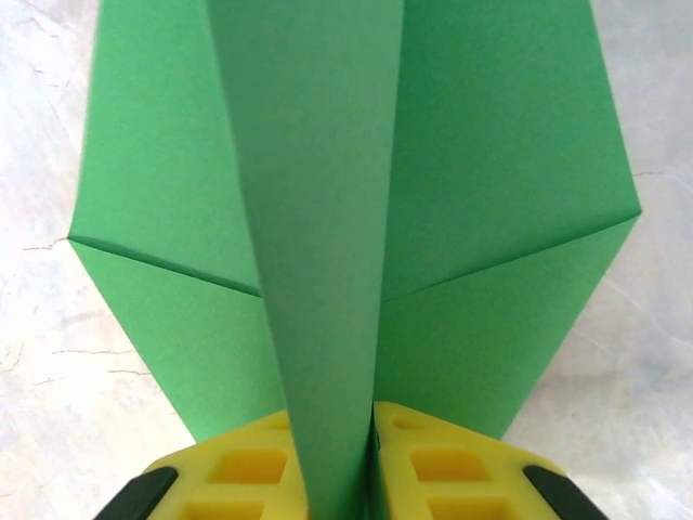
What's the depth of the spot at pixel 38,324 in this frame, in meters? The spot at pixel 38,324 sits about 0.101 m away.
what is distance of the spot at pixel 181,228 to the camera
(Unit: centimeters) Depth: 8.4 cm.
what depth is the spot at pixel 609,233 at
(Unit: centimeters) Somewhere near 7.5 cm.
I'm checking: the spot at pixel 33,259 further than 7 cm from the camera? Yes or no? Yes.
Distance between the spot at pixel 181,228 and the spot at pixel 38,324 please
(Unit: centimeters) Estimated: 4.9 cm.
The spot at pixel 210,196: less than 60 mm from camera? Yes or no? No.
